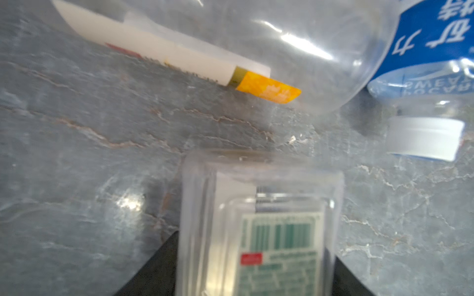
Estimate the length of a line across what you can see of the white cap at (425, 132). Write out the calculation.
Physical span ≈ 2.0 cm
Endpoints: (422, 156), (427, 117)
Span in pixels = √((427 − 422)² + (156 − 117)²) = 39 px
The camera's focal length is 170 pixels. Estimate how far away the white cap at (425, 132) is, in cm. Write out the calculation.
Distance = focal length × physical span ÷ span in pixels = 170 × 2.0 ÷ 39 = 8.7 cm
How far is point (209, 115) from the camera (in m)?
0.10
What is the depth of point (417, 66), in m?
0.09
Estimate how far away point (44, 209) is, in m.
0.08
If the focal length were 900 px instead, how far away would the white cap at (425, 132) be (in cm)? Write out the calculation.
Distance = focal length × physical span ÷ span in pixels = 900 × 2.0 ÷ 39 = 46.2 cm
